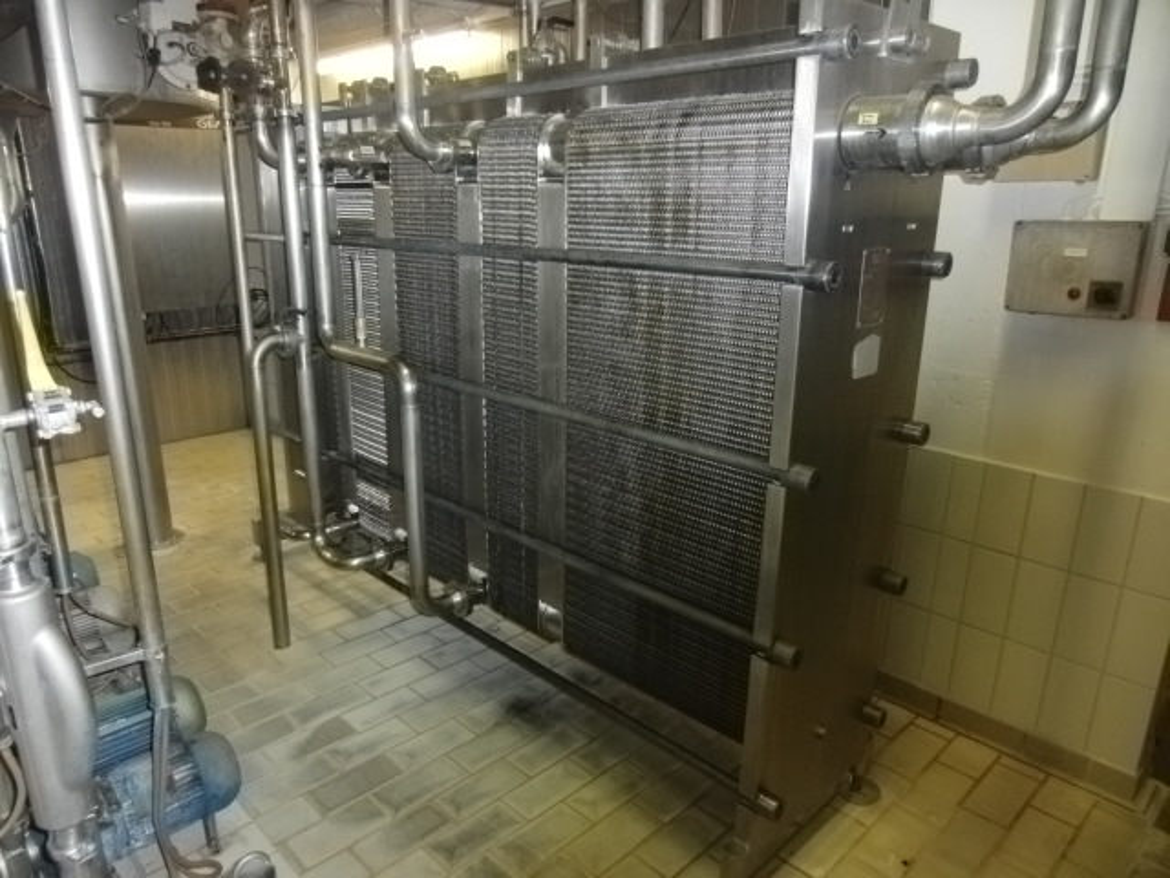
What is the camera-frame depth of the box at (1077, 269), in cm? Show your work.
Opposite edges: (1007, 270), (1142, 270)
Real size across the view ≈ 33.4 cm
Apparent size = 1142 − 1007 = 135 px
Focal length ≈ 810 px
Depth = focal length × real size / apparent size = 810 × 33.4 / 135 = 200.4 cm
